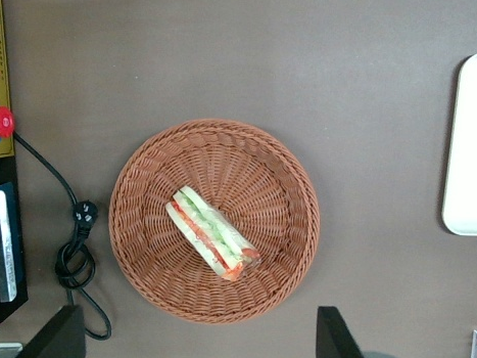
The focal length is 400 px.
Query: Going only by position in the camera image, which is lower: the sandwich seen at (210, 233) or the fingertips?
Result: The fingertips.
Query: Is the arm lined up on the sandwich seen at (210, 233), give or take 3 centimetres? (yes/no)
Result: No.
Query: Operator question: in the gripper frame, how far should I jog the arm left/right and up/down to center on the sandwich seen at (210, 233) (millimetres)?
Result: Left: 15 millimetres, down: 70 millimetres.
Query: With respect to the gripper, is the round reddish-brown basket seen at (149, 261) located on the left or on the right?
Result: Left.
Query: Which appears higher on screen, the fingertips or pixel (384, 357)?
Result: The fingertips.
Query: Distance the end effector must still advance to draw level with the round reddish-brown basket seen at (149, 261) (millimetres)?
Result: 414 millimetres.
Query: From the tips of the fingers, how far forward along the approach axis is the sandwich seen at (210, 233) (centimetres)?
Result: 34.5 centimetres.
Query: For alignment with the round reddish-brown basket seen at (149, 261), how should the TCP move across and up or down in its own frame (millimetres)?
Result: Left: 111 millimetres, down: 133 millimetres.
